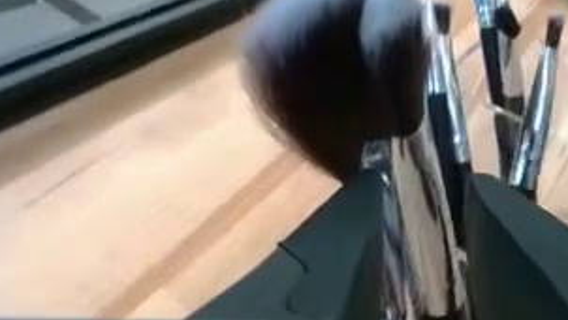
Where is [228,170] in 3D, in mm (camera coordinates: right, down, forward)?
(-22, 4, 261)

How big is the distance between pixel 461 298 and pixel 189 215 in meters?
0.131

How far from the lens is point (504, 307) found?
0.081m

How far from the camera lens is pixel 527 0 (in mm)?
455

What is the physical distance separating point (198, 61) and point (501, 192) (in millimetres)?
241

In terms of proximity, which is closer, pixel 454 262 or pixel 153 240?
pixel 454 262

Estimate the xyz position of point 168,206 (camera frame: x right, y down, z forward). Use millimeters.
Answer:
(-42, 17, 241)

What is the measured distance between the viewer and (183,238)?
231mm

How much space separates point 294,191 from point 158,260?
63mm

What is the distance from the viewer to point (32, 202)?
0.233m

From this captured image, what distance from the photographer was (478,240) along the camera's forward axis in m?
0.092

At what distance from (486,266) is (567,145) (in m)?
0.261

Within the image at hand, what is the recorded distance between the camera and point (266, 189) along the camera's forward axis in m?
0.256

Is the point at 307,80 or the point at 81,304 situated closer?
the point at 307,80

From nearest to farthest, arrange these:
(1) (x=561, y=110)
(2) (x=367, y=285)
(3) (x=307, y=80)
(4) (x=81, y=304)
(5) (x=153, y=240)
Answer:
(2) (x=367, y=285) < (3) (x=307, y=80) < (4) (x=81, y=304) < (5) (x=153, y=240) < (1) (x=561, y=110)

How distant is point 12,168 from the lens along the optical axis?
24.3 centimetres

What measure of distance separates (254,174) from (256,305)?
19.9cm

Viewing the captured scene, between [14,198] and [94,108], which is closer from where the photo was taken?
[14,198]

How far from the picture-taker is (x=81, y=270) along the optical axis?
0.215 metres

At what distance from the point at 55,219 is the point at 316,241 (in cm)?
17.3

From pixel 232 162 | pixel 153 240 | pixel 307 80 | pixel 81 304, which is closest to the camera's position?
pixel 307 80

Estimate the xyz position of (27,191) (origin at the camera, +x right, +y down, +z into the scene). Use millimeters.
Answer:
(-90, 10, 236)

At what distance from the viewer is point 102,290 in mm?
211
